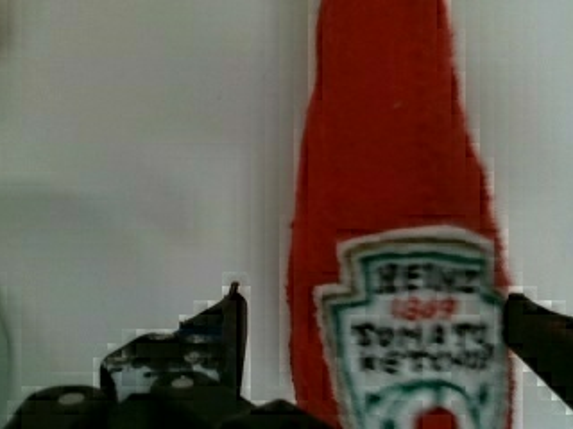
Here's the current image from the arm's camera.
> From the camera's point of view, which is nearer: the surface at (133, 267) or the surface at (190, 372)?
Between the surface at (133, 267) and the surface at (190, 372), the one more in the foreground is the surface at (190, 372).
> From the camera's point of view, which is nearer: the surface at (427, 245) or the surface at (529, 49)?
Between the surface at (427, 245) and the surface at (529, 49), the one more in the foreground is the surface at (427, 245).
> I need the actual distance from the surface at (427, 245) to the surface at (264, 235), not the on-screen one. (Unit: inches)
The straight-line distance between the surface at (427, 245) and the surface at (264, 235) is 2.8 in.
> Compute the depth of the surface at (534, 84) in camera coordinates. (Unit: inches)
The distance from the camera to the surface at (534, 84) is 9.1 in.
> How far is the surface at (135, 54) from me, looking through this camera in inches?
Along the camera's viewing axis, the surface at (135, 54) is 8.7 in out.
